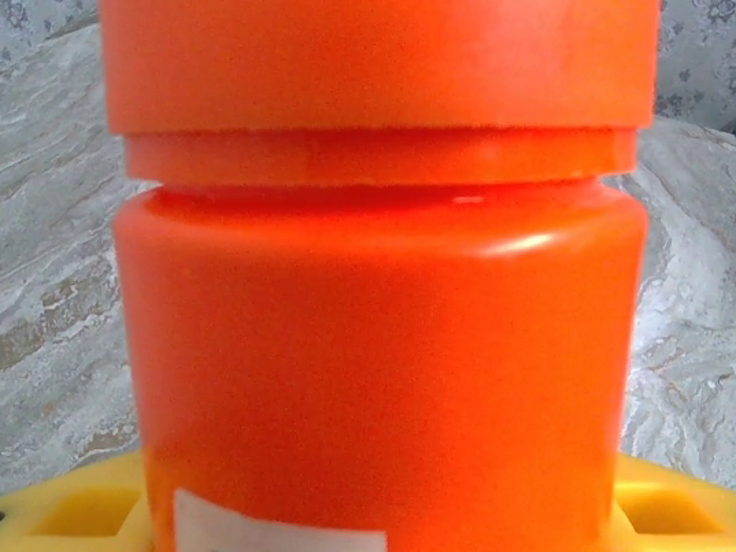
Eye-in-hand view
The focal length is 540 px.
how far is it the point at (x=78, y=445) to the point at (x=676, y=456)
Answer in mm. Reply in plain English. Answer: The distance of the point at (x=78, y=445) from the point at (x=676, y=456) is about 354 millimeters.
Guess how far the point at (x=676, y=456) is from the lens. Answer in mm. Reply in plain English. Answer: In camera coordinates, the point at (x=676, y=456) has a depth of 330 millimeters.
What depth does the camera see the point at (x=96, y=500) at? Answer in mm. Reply in plain English. Answer: Seen from the camera, the point at (x=96, y=500) lies at a depth of 71 millimeters.
Say the depth of the point at (x=78, y=445). Answer in mm. Reply in plain English. Answer: Relative to the camera, the point at (x=78, y=445) sits at a depth of 303 millimeters.
How far is the point at (x=173, y=471) from me, looking through this camera? Answer in mm. Reply in plain English. Answer: The camera is separated from the point at (x=173, y=471) by 57 millimeters.
Estimate how far from the lens the point at (x=67, y=167) is. Answer in mm. Reply in plain English. Answer: The distance from the camera to the point at (x=67, y=167) is 433 millimeters.
If I'm looking through this camera, how far away is the point at (x=725, y=317)? Answer in mm. Reply in plain English. Answer: The camera sees the point at (x=725, y=317) at a depth of 399 millimeters.
